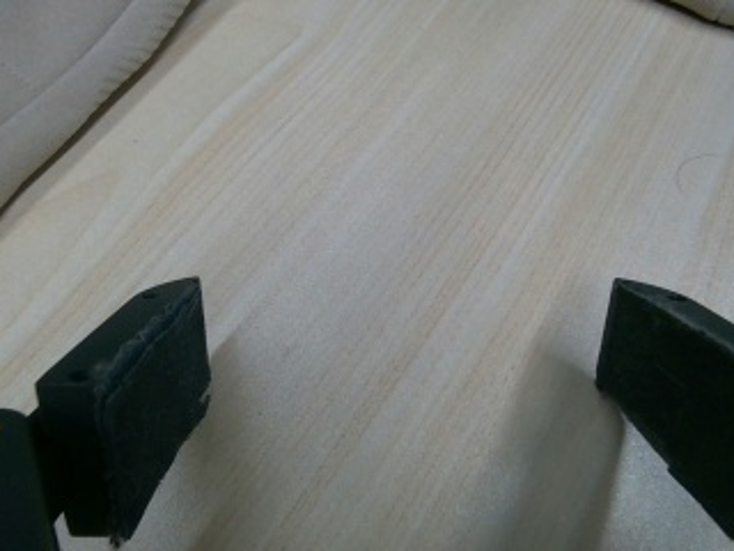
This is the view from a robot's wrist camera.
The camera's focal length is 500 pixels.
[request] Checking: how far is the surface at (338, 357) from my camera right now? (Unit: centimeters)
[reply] 10.8 cm
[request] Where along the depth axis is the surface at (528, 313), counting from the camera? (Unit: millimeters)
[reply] 113 mm
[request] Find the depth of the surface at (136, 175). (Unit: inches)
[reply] 5.1 in
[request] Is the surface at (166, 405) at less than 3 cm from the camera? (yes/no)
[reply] no
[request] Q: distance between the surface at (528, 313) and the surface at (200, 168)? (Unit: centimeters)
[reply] 9.0 cm
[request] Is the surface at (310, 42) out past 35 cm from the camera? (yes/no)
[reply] no
